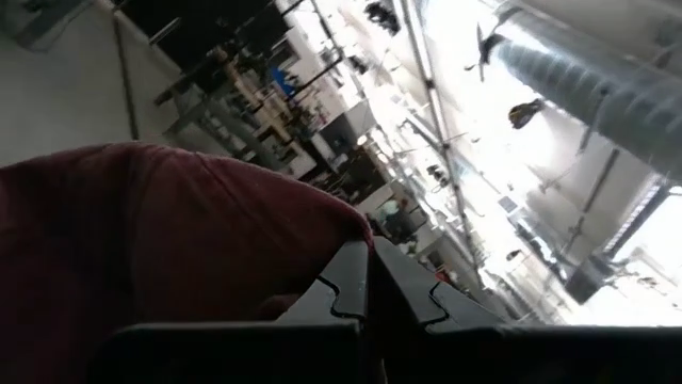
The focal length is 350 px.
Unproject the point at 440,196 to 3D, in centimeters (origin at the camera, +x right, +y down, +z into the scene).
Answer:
(140.1, 2.6, 498.5)

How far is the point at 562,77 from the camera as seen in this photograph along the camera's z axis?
7.910ft

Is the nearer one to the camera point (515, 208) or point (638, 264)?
point (638, 264)

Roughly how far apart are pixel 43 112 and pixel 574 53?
3.274 metres

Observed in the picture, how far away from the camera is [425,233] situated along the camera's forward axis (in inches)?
198.01

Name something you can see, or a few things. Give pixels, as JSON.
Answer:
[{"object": "cloth", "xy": [320, 229]}]

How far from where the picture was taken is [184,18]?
3.876 m

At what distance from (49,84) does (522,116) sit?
3.858m

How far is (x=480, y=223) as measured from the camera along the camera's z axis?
16.174ft

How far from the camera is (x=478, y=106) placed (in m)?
3.878

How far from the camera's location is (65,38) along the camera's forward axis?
263.1 cm

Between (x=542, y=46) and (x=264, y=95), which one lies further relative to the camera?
(x=264, y=95)

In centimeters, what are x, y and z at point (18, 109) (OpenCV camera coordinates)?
(-163.6, -43.1, 172.1)

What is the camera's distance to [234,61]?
3.340 m

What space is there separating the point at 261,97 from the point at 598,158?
3177mm

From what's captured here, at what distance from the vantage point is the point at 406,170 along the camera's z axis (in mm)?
4901

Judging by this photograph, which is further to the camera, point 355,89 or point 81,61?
point 355,89

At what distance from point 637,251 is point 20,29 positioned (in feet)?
16.641
